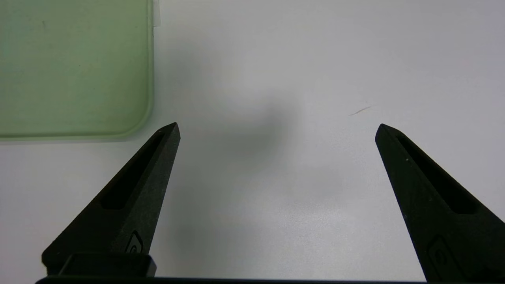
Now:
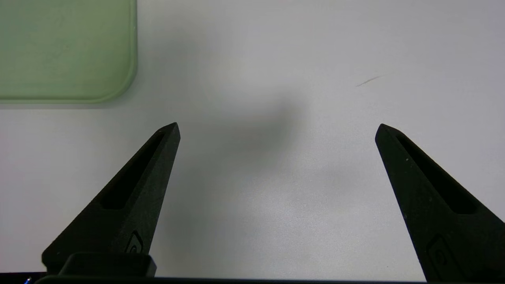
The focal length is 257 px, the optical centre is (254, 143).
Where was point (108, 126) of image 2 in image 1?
[128, 156]
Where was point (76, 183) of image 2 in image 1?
hidden
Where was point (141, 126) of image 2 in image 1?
hidden
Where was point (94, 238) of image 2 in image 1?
on the gripper
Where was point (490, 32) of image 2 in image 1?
[467, 64]
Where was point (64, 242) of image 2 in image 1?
on the gripper
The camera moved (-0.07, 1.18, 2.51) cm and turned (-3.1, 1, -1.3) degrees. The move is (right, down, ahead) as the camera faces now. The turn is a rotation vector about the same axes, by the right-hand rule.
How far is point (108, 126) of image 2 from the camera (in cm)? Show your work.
In image 1: (128, 156)
Lens distortion: small
With the camera's turn undone = (128, 156) rotated by (3.1, -1, 1.3) degrees = (122, 139)
Shift in x = 122 - 108 = 14 px
Pixels from centre = 122 - 254 = -132 px
Depth = (focal length · move right - pixels from centre · move ahead) / shift = (257 · (-0.07) - (-132) · 2.51) / 14 = (-17.99 - (-331.32)) / 14 = 313.33 / 14 = 22.4 cm
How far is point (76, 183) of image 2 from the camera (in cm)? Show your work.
In image 1: hidden, so can't triangulate
Depth ≈ 21.7 cm
